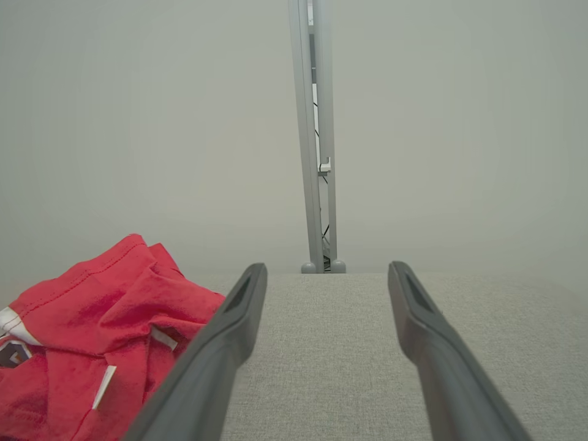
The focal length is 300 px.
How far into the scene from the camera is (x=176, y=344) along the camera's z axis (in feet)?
0.827

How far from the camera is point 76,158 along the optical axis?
764 millimetres

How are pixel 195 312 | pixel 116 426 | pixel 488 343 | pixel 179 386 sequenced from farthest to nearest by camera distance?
pixel 488 343
pixel 195 312
pixel 116 426
pixel 179 386

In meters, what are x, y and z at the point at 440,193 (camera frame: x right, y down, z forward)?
(0.342, -0.065, 0.682)

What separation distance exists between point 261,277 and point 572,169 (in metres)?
0.828

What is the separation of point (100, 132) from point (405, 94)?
0.684 meters

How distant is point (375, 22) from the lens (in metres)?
0.605

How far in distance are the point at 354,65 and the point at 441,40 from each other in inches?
6.95

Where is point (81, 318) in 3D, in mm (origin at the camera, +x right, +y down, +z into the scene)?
(-157, 73, 232)

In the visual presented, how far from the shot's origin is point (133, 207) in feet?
2.578

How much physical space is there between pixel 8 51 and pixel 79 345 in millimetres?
806

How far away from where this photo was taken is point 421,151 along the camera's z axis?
26.05 inches

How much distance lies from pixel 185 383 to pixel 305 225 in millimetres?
688

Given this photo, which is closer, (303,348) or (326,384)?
(326,384)

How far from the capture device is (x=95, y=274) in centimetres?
24.8

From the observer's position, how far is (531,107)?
59.6cm

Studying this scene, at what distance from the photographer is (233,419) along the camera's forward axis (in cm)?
23.7

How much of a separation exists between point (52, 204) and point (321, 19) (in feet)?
2.542

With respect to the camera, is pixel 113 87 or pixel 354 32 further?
pixel 113 87

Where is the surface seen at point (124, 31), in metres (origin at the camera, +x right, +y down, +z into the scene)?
(-0.344, -0.383, 0.666)

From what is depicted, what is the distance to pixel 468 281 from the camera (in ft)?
1.379

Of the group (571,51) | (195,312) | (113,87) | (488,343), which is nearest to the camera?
(195,312)

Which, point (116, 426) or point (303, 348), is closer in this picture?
point (116, 426)
